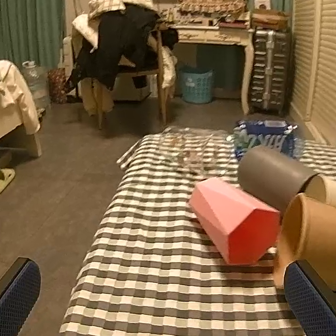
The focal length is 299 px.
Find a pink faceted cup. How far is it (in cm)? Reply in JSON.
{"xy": [233, 226], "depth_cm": 26.2}
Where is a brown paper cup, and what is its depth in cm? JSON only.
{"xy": [332, 245], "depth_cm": 21.0}
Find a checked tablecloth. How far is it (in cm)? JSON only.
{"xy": [172, 330], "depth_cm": 22.4}
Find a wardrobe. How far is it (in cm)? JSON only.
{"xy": [332, 15], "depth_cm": 135.9}
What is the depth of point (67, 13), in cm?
275.5
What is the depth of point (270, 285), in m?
0.261
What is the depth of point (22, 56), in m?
3.101
